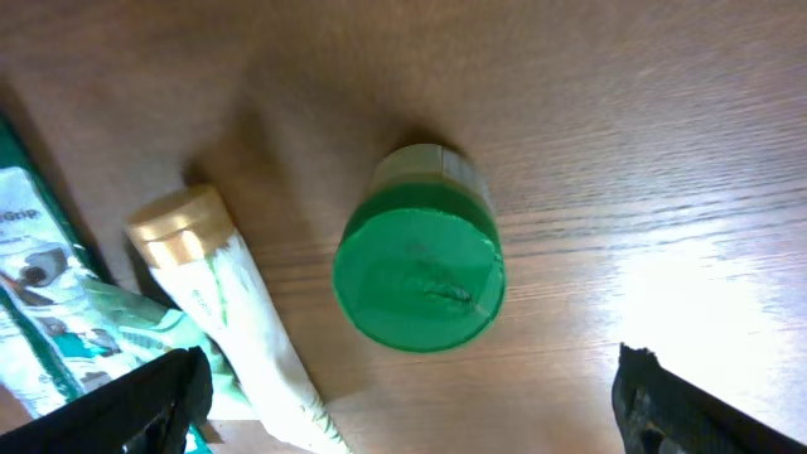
Q1. What's the left-right separation from the fingertips to the green-lidded jar in inches?
A1. 0.3 to the right

Q2. Can you tell how far the green-lidded jar is from the camera in inches?
A2. 5.9

